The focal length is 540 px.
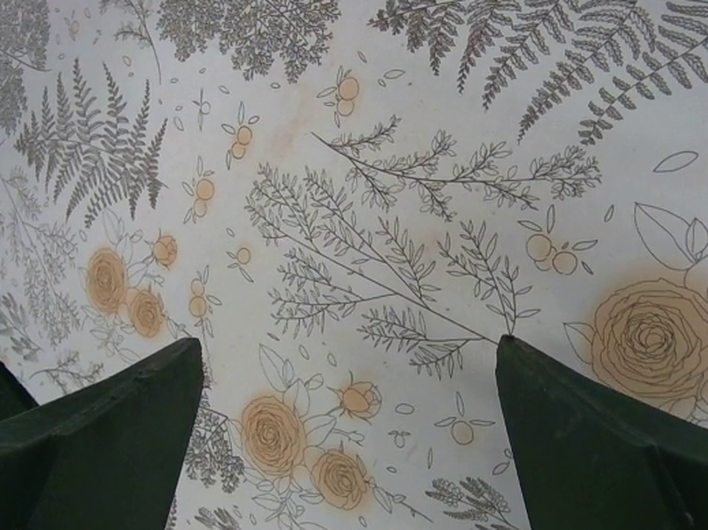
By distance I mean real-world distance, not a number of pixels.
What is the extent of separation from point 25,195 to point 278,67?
23.0 centimetres

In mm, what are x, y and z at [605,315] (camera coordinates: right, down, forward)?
(85, 17, 180)

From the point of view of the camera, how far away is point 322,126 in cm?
23.9

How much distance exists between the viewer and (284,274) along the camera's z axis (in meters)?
0.251

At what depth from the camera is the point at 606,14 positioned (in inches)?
7.07

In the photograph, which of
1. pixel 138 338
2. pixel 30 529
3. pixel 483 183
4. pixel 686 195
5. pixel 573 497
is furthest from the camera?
pixel 138 338

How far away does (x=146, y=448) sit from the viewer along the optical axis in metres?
0.107

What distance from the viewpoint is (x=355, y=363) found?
232 millimetres

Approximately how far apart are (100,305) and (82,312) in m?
0.020

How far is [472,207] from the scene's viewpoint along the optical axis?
0.204m

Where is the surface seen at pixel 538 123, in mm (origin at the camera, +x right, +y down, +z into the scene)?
(65, -50, 191)

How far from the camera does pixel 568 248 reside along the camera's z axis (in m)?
0.186

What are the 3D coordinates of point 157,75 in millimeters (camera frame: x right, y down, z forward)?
(-108, -104, 296)

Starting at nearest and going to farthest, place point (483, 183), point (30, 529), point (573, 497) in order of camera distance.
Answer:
point (30, 529)
point (573, 497)
point (483, 183)

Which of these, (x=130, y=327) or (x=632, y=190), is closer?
(x=632, y=190)

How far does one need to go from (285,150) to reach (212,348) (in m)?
0.108

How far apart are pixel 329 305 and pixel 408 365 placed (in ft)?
0.148

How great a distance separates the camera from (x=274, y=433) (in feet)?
0.840

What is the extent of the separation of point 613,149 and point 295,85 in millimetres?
139

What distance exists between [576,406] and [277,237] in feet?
0.590

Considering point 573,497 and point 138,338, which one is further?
point 138,338

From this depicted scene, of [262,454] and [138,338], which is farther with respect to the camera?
[138,338]

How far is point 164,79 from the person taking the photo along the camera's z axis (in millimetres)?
292
